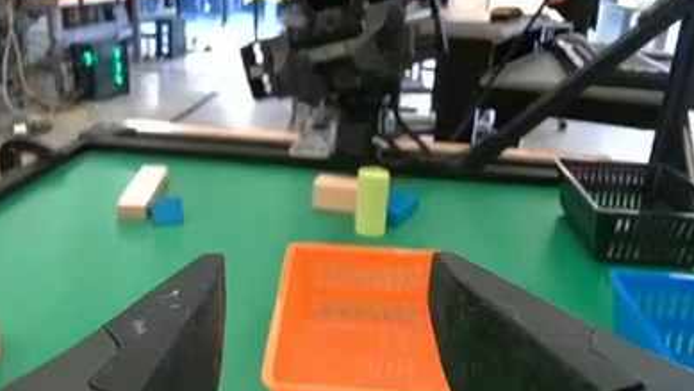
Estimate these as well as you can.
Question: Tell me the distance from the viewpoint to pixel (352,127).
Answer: 71.8 cm

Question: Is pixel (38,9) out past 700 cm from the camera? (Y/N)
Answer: N

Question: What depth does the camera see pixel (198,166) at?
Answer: 70.7 cm

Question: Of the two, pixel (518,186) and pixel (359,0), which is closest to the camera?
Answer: pixel (359,0)

